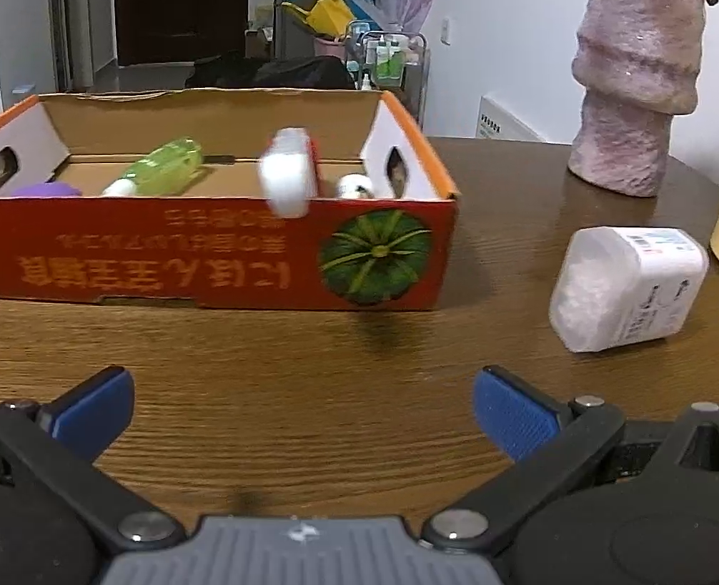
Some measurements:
What's the length of the vector from the green bottle at pixel (166, 174) to the point at (628, 325)? (in cm) Return JSON.

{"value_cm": 34.3}

What's the length of the vector from the point at (420, 139) to the point at (382, 498)? (in cm) Return JSON.

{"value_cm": 22.9}

What's the length of the vector from the point at (447, 499) to the point at (310, 353)? (in cm) Return JSON.

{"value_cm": 10.5}

What's the length of the vector from the point at (159, 490) to the point at (693, 384)? (in cm) Return JSON.

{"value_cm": 28.5}

